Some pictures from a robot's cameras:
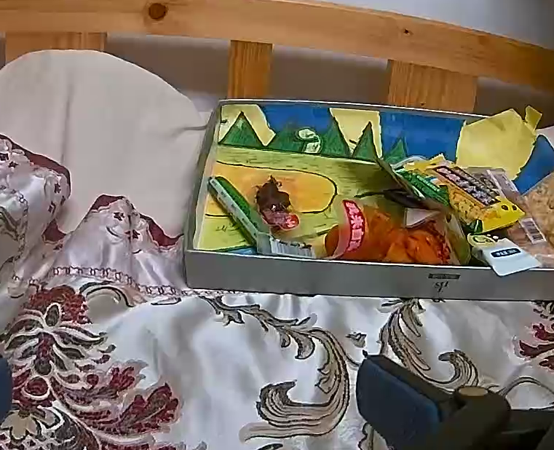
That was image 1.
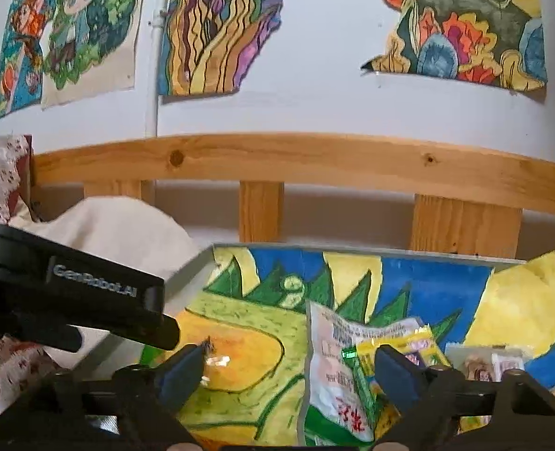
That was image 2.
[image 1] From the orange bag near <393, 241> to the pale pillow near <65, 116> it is 31.1cm.
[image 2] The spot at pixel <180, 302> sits 31.7cm from the camera.
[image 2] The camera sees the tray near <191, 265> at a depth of 33.8cm.
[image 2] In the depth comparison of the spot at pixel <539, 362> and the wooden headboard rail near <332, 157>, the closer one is the spot at pixel <539, 362>.
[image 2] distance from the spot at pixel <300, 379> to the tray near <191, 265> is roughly 16.7cm
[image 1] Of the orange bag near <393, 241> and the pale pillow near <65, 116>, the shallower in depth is the orange bag.
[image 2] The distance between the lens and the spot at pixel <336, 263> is 31.5cm.
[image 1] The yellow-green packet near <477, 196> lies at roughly 42.5cm from the camera.
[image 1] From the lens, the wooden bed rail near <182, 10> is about 55.7cm away.
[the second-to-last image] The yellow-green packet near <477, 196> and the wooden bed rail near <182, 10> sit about 36.5cm from each other.
